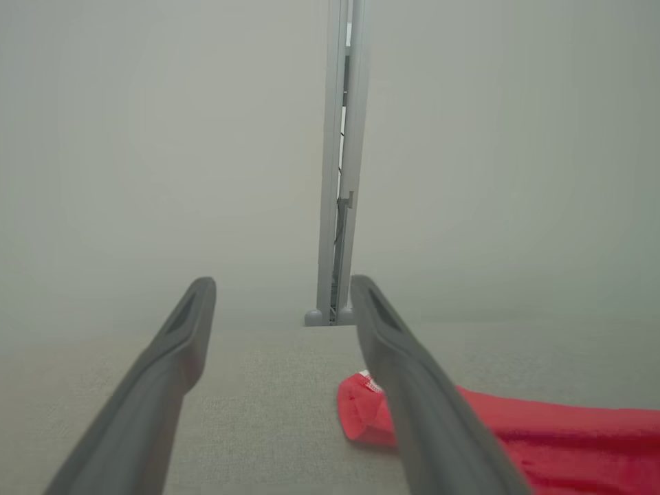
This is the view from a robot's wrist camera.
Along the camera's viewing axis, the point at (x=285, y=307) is 748 mm out.
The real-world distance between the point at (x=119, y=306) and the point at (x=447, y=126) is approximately 761 mm.
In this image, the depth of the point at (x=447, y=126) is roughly 667 mm.
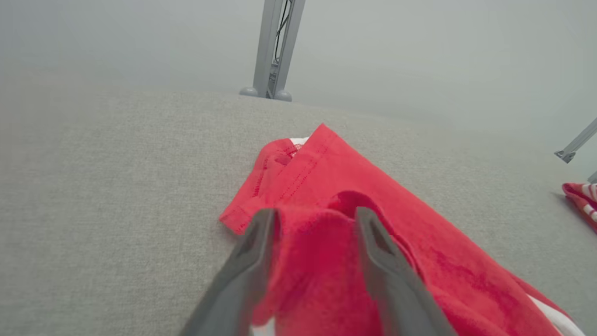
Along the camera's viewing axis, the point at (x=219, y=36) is 562 mm out.
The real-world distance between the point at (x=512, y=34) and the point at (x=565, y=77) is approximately 256 mm.
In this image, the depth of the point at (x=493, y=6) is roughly 578 mm.
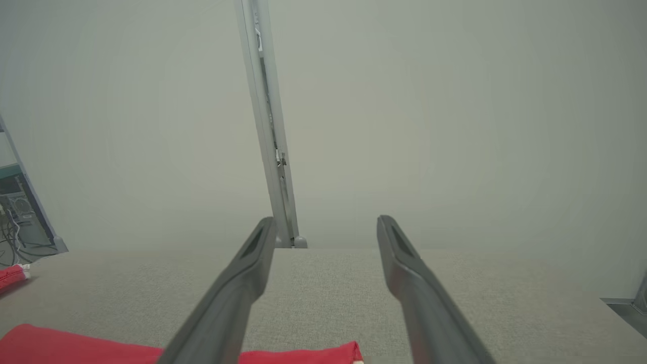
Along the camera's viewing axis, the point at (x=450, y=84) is 563 mm out.
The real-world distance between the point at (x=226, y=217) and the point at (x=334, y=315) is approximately 591 mm.
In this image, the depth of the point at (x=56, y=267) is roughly 481 mm.
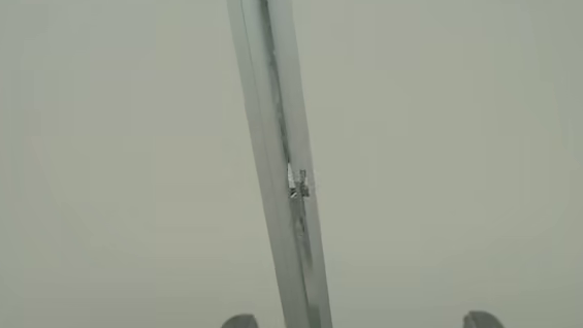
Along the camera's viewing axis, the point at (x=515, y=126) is 573 mm out.
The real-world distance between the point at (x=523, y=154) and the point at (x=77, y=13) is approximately 595 mm.
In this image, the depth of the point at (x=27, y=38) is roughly 771 mm.
